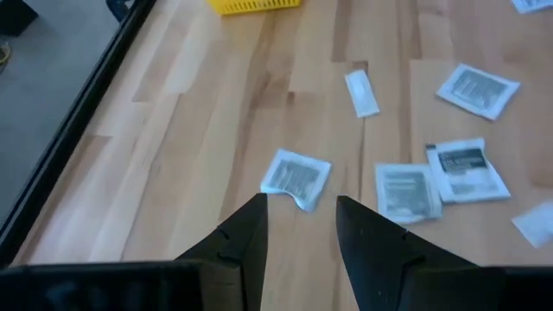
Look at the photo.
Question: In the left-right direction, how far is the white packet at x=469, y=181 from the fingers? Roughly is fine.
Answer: Best guess: 0.15 meters to the right.

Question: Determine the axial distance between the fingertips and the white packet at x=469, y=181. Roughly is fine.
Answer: 0.12 meters more.

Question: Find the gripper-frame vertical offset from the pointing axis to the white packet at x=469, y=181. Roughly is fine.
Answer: Move 0.04 meters down.

